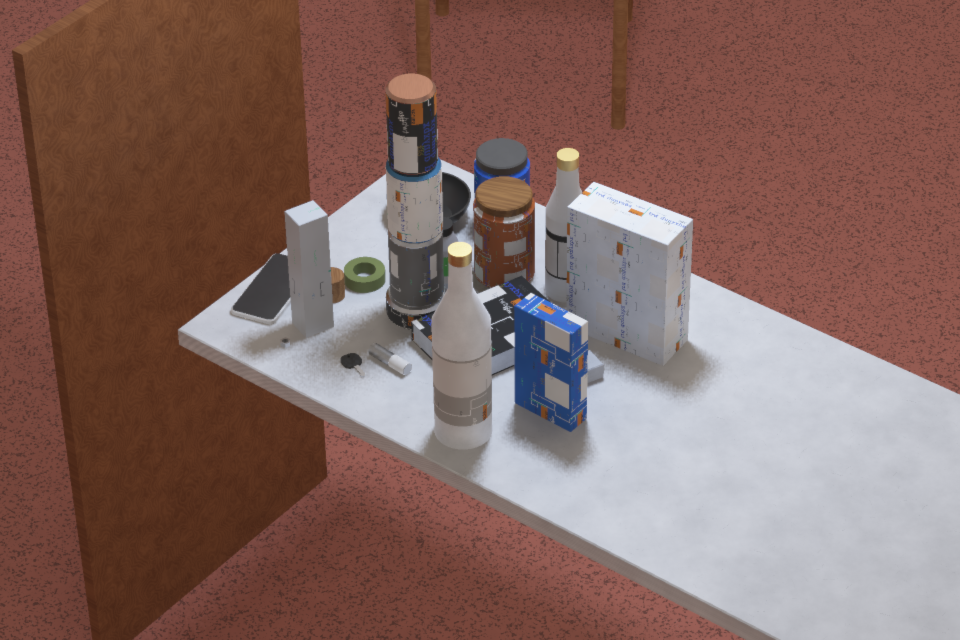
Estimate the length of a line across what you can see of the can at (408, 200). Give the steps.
Actual span ≈ 7.2 cm
Endpoints: (387, 201), (441, 199)
Span in pixels = sqrt((441 - 387)^2 + (201 - 199)^2) = 54 px
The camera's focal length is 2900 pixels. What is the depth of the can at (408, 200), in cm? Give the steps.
Depth = focal length * actual span / span in pixels = 2900 * 7.2 / 54 = 386.7 cm
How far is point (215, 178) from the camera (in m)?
4.322
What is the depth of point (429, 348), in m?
3.923
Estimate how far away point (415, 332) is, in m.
3.943
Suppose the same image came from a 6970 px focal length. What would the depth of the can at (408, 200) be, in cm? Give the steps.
Depth = focal length * actual span / span in pixels = 6970 * 7.2 / 54 = 929.3 cm
